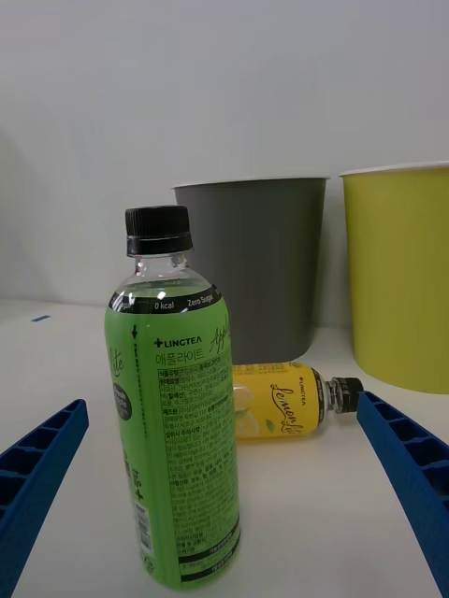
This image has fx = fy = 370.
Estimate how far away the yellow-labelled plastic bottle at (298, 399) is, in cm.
32.4
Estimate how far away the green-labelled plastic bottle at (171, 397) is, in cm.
18.3
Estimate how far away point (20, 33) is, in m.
0.659
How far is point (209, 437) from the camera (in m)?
0.179
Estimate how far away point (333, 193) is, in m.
0.529
